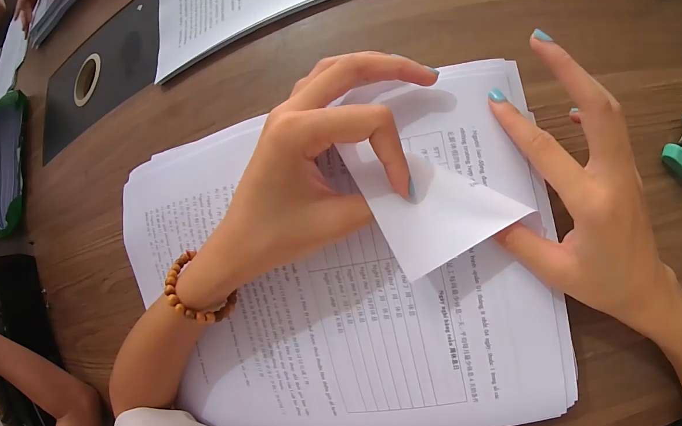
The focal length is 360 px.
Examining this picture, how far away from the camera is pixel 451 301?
0.600ft

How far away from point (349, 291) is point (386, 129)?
0.10m

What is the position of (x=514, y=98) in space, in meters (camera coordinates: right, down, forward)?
(0.094, -0.065, 0.177)

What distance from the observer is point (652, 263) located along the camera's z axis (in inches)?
5.20

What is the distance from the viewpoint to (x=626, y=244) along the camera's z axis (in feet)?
0.42

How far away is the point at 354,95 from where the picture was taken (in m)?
0.20

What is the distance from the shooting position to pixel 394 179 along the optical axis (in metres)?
0.17

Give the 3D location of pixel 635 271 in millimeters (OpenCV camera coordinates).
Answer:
(142, 30, 131)

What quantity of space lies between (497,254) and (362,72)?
4.63 inches

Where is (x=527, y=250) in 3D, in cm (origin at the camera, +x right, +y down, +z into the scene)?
(9.1, 1.9, 15.9)

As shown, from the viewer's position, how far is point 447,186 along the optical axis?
170 millimetres

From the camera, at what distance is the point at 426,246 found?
16.4 cm

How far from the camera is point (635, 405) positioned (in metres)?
0.19

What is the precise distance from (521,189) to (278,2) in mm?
251

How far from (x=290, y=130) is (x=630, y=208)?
0.16m

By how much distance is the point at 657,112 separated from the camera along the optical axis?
18.1 cm

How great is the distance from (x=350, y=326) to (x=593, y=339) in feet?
0.59

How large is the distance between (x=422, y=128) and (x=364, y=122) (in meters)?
0.05
